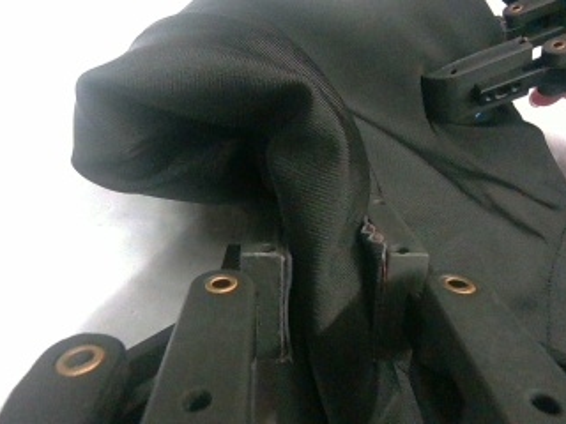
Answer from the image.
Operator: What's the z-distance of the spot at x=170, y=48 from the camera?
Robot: 7.6 cm
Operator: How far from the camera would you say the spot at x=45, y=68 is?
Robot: 13.2 cm
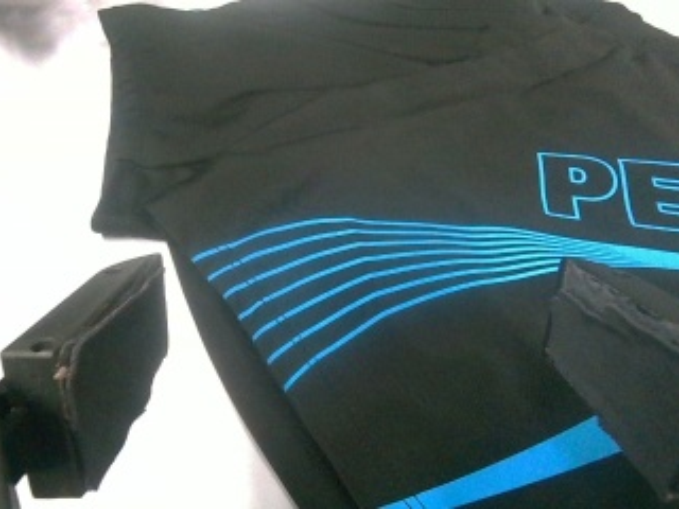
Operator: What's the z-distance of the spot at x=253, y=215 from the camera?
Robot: 17.6 cm
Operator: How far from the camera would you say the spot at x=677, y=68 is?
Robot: 26.5 cm
